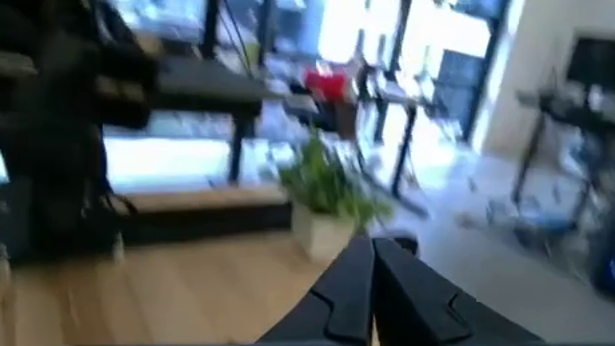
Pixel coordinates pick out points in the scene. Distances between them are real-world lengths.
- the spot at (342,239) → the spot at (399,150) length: 10 feet.
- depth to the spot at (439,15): 15 feet.
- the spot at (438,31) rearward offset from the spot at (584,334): 8 feet.
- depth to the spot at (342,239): 2 feet.
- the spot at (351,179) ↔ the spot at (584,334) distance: 7 feet.
